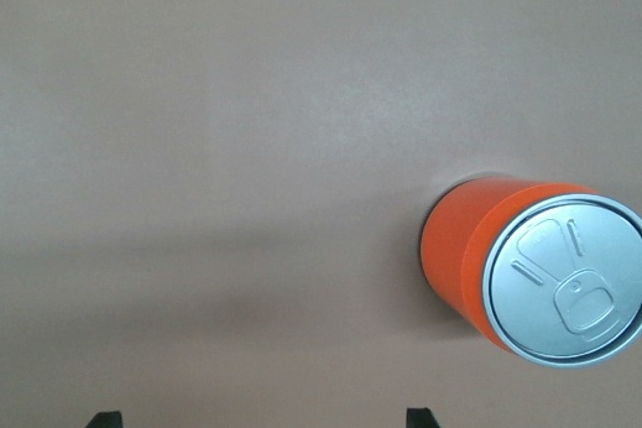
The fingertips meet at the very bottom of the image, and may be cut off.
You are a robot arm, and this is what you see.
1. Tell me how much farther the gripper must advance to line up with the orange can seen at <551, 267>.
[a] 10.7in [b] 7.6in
a
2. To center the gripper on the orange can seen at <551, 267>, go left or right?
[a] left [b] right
b
